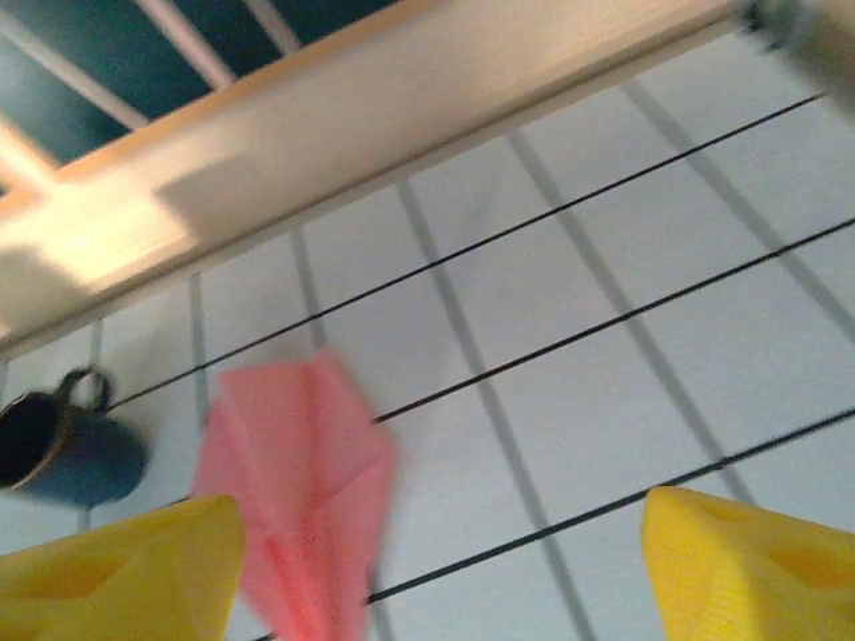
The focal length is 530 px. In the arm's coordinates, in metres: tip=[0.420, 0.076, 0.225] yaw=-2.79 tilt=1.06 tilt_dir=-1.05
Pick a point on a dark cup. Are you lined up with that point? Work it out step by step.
Dark cup: at (67, 453)
Where the gripper would land if lowered straight down: (559, 611)
Error right in the image ≈ -0.273 m
Error up in the image ≈ 0.086 m
Image right, in the arm's axes = (cos(yaw), sin(yaw)) = (cos(-2.79), sin(-2.79)) = (-0.939, -0.344)
Image up, in the arm's axes = (-sin(yaw), cos(yaw)) = (0.344, -0.939)
Move = error right * image right + error up * image up = -0.273 * (-0.939, -0.344) + 0.086 * (0.344, -0.939) = (0.286, 0.013) m
Goal = tip + move = (0.420, 0.076) + (0.286, 0.013) = (0.706, 0.089) m
Distance to move = sqrt(0.286^2 + 0.013^2) = 0.286 m
Lined up (within 0.02 m)? 0.286 >= 0.02, so no
